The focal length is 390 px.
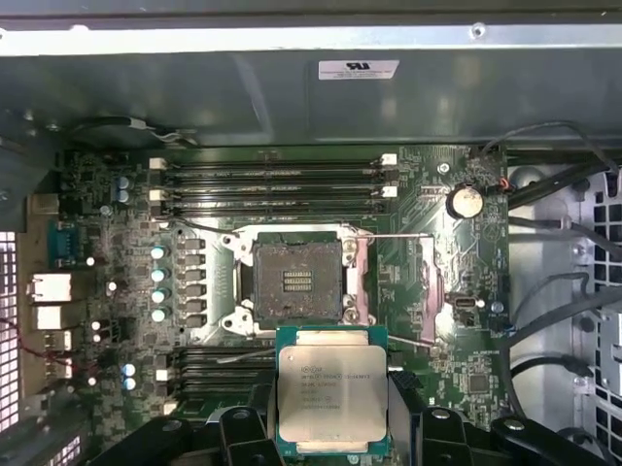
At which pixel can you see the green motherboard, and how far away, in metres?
[467, 329], 0.261 metres

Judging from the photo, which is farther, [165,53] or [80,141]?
[80,141]

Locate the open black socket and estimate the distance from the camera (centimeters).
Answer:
[297, 281], 25.7 centimeters

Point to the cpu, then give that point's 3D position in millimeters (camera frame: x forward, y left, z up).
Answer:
(329, 396), at (152, -8, -62)

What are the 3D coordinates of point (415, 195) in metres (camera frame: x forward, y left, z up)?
(0.261, -0.072, 0.029)

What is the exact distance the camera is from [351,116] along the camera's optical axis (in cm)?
20.7

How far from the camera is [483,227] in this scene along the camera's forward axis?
261mm

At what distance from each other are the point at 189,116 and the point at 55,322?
5.92 inches

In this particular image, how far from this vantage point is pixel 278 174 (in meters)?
0.259

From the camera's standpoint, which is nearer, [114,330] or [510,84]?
[510,84]

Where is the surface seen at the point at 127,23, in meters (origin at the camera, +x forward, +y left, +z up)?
(0.111, 0.053, 0.063)

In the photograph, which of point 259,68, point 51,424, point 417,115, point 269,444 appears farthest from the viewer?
point 51,424

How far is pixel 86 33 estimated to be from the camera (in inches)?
4.37

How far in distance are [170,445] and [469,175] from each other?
0.784 feet

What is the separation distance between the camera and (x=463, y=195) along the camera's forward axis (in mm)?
255

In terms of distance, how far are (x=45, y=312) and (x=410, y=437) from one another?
0.226m

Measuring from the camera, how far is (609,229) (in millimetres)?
252

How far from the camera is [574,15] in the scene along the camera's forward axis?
0.111 meters

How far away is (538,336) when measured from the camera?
0.274m

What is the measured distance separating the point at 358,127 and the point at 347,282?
0.324 feet
